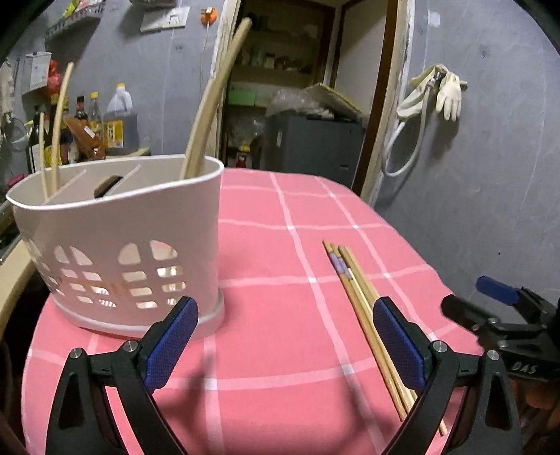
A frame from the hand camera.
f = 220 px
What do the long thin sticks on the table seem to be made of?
Wood or bamboo
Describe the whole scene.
A table with a pink cloth crossed by pale lines holds a white container with holes in its side and some long, thin wooden items. Dark gripper fingers reach in from the bottom of the view, and another dark mechanical device is at the right. Behind the table are bottles, a grey wall with white gloves hanging on it, and a doorway with shelves beyond.
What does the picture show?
A robot gripper's view of a pink-covered table with a white perforated container and several long, thin sticks on it.
Tell me how far it is between the white utensil basket at x=119, y=254 and the pink checked tablecloth at x=282, y=355. In mm, please. Digits only.
136
How far from the camera would you say the white utensil basket at x=119, y=254 is, in mm? Digits only.
95
